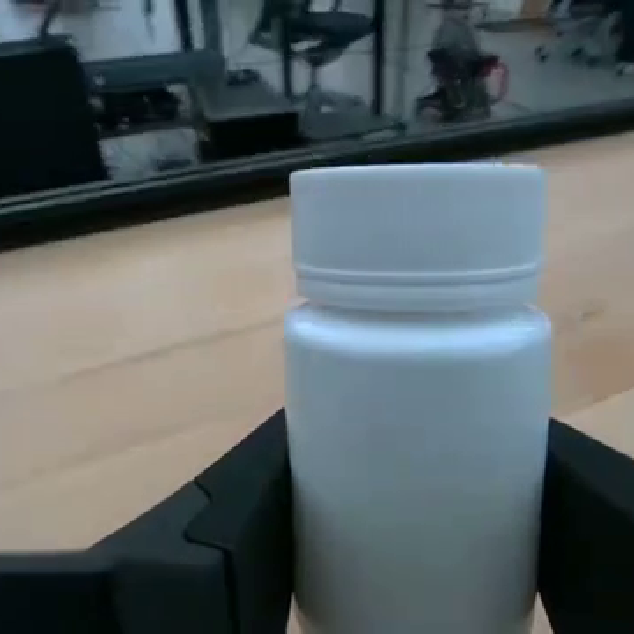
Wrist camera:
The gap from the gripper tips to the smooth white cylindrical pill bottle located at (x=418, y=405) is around 37 millimeters.
